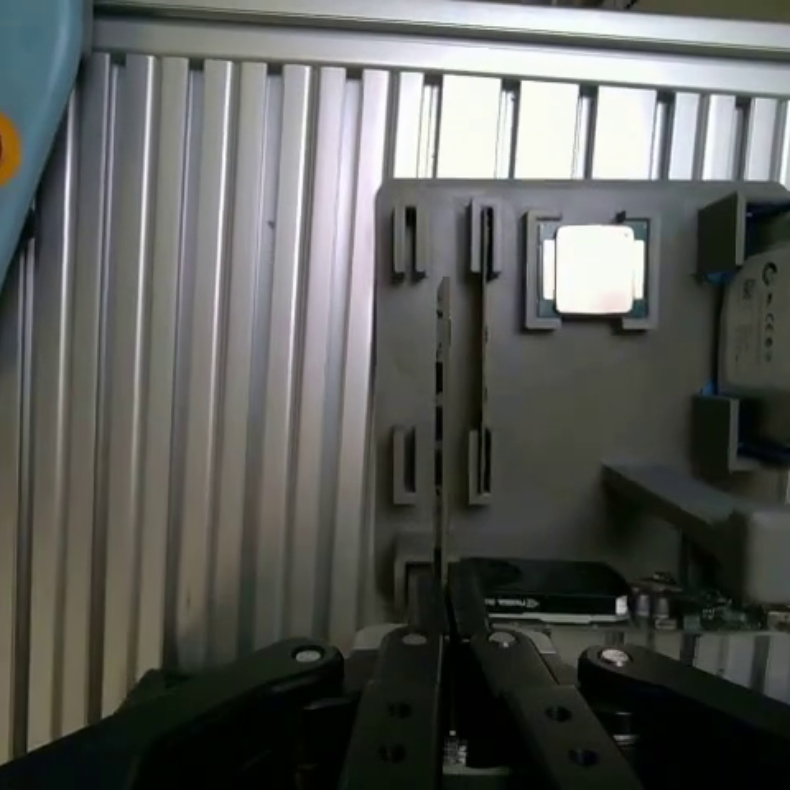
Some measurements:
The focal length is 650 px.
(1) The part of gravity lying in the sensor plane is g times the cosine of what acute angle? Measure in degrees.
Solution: 87
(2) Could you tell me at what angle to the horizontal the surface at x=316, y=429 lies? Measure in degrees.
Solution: 0
